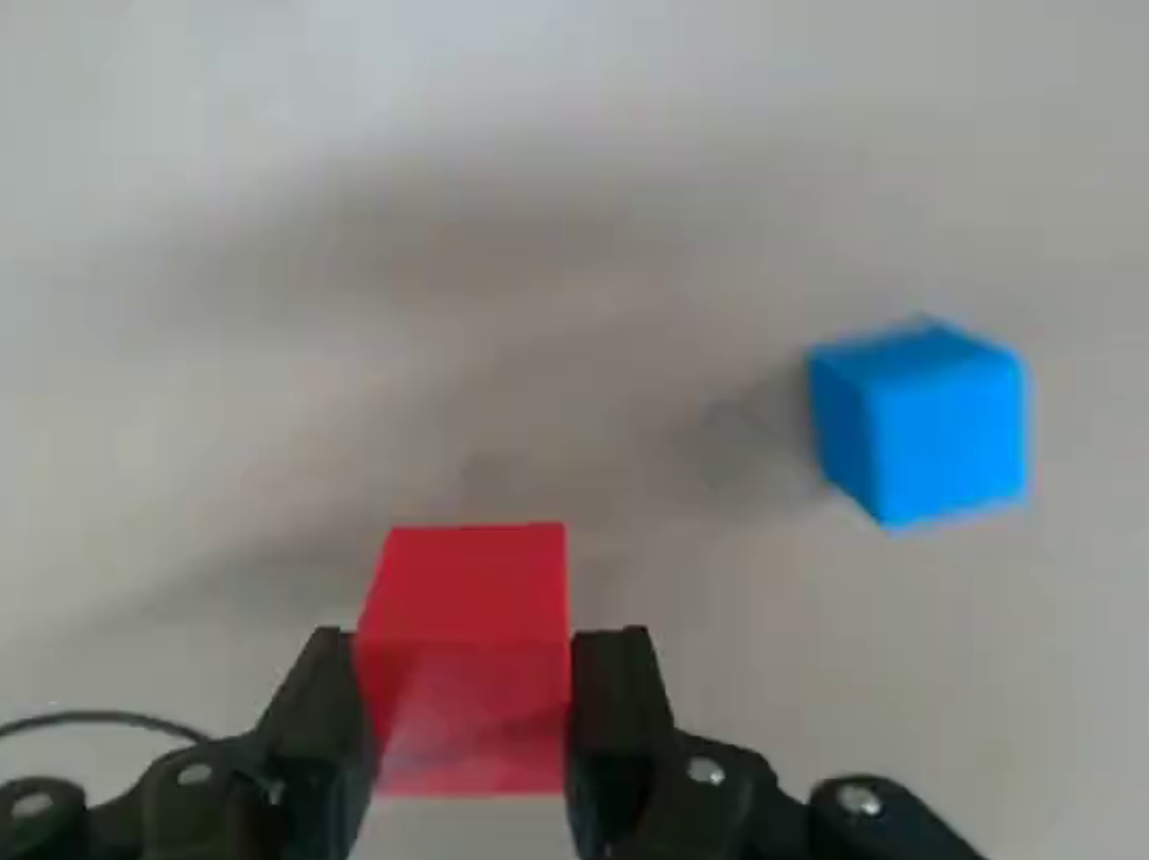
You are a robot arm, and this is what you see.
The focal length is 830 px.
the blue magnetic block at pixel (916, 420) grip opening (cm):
5.1
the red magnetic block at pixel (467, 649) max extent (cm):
4.4
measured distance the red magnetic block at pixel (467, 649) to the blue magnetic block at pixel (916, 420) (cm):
11.7
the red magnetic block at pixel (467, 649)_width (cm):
3.1
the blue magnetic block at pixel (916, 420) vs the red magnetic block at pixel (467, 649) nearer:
red magnetic block
